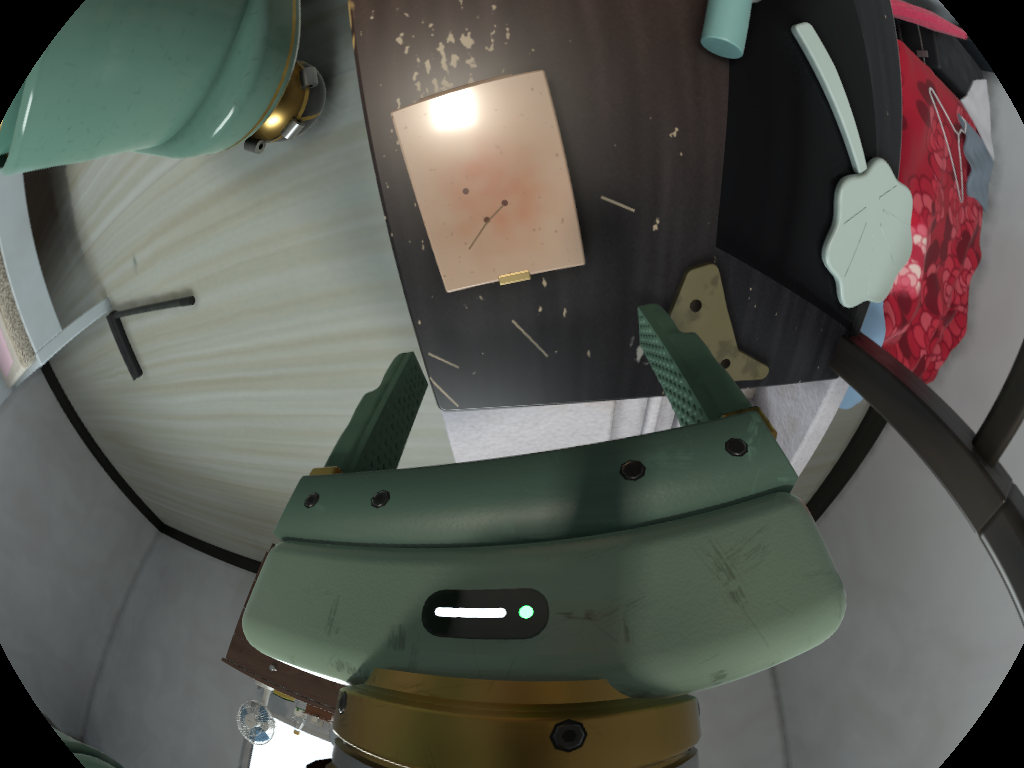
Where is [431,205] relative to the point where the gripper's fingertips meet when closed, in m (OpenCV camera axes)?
(-0.044, -0.067, -0.007)

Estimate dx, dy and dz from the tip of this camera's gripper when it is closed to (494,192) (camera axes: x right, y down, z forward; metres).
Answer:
(-0.014, -0.071, -0.011)

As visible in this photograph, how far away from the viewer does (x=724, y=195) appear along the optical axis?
5.56 inches

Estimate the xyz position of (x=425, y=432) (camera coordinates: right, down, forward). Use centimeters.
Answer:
(-23.0, 12.9, 89.4)

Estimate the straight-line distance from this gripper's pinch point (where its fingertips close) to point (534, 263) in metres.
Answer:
0.04

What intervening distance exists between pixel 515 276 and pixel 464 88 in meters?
0.10

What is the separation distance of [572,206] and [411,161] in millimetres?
78

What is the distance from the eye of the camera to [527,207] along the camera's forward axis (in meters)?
0.14

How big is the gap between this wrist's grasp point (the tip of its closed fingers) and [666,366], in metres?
0.06

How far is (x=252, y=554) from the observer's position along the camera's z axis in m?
1.76

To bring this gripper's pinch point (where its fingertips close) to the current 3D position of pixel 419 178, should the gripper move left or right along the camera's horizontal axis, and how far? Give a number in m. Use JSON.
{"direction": "left", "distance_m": 0.049}

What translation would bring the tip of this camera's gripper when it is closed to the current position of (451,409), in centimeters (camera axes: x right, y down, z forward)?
(-4.8, 3.4, 8.2)

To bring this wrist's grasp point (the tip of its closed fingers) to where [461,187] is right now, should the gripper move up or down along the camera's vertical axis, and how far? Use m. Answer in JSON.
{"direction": "up", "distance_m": 0.073}

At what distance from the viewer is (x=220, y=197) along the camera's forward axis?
51.1 cm

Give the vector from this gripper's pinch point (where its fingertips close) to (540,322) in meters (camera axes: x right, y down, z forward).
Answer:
(0.010, -0.018, 0.042)

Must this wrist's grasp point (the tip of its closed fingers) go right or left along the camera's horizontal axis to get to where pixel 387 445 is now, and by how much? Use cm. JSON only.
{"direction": "left", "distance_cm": 5.1}

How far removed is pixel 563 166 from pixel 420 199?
68 millimetres

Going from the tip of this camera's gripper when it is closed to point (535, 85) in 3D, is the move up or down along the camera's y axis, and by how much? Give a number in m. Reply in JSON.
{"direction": "up", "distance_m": 0.112}

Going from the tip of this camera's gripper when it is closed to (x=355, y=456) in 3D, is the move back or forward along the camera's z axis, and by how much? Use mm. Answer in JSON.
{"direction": "back", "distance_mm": 51}

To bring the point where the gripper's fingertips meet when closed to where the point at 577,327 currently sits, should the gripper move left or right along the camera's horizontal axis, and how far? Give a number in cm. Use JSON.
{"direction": "right", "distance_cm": 3.1}
